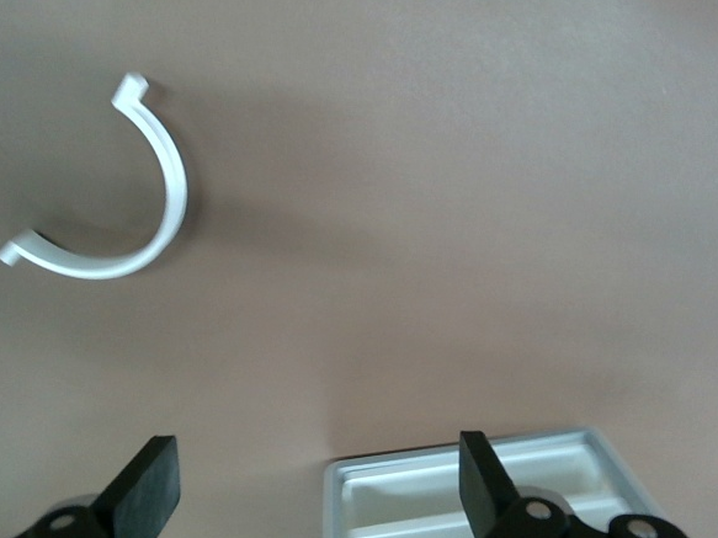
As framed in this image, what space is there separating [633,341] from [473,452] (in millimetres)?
401

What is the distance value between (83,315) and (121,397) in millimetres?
91

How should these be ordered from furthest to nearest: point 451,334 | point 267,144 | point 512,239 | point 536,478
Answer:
point 536,478 → point 451,334 → point 512,239 → point 267,144

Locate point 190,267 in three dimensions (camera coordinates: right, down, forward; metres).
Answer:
(-0.147, -0.001, 0.412)

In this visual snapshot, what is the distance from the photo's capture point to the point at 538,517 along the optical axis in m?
0.101

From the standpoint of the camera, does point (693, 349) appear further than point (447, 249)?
Yes

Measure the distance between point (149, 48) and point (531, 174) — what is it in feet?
1.022

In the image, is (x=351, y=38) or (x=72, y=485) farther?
(x=72, y=485)

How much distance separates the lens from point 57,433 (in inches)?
18.65

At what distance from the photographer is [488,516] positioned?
0.117m

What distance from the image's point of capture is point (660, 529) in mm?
95

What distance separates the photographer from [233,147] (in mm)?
375

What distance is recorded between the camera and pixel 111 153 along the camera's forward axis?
372mm

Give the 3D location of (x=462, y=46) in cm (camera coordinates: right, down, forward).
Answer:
(7.7, -16.6, 35.3)

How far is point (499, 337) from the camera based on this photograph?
1.485 ft

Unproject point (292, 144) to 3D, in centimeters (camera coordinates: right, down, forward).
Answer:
(-5.3, -9.9, 37.6)

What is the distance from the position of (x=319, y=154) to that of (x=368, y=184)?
46 mm

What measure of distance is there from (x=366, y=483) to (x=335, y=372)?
12.1cm

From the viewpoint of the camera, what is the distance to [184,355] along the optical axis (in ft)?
1.460

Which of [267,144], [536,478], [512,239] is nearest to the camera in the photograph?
[267,144]

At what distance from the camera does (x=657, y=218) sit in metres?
0.412

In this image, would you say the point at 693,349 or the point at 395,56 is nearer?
the point at 395,56

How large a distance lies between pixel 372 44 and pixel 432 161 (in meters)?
0.100
